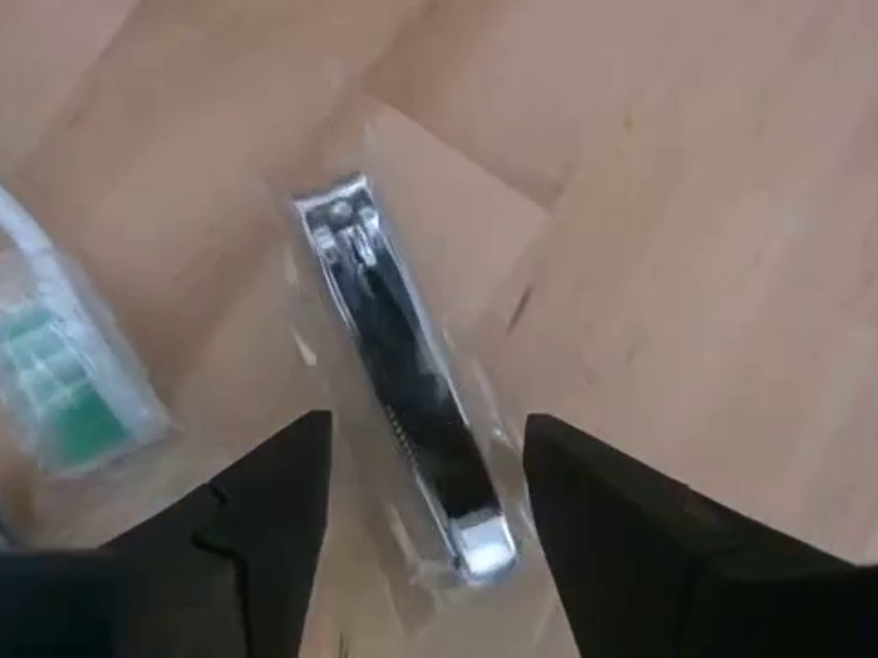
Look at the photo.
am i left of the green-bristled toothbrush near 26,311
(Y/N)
N
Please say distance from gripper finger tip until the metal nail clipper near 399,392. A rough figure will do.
Roughly 1 centimeter
